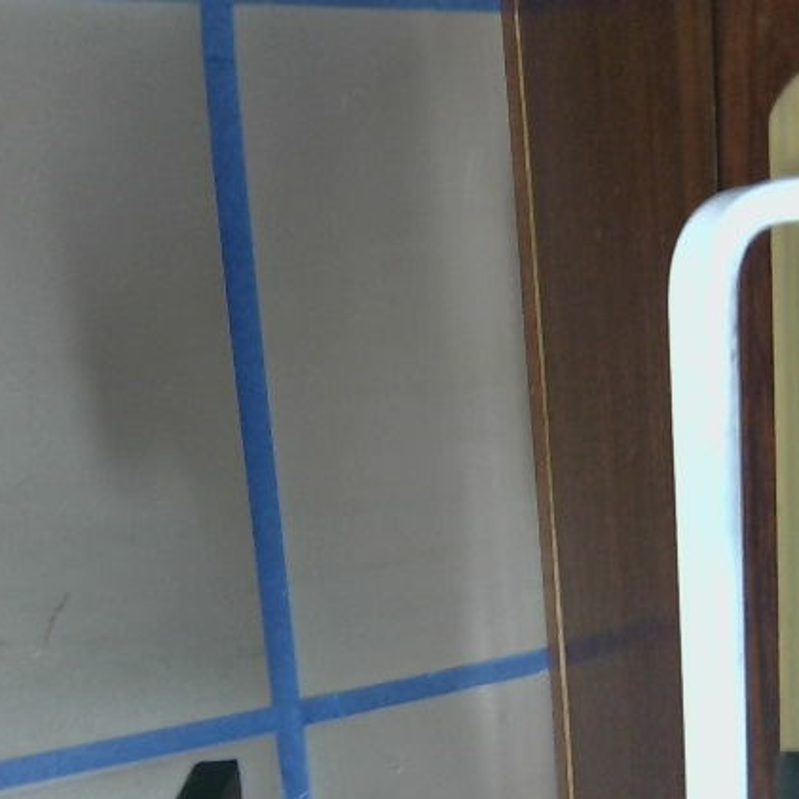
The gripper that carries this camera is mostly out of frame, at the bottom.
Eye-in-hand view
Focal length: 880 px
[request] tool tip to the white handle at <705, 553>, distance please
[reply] 0.058 m.
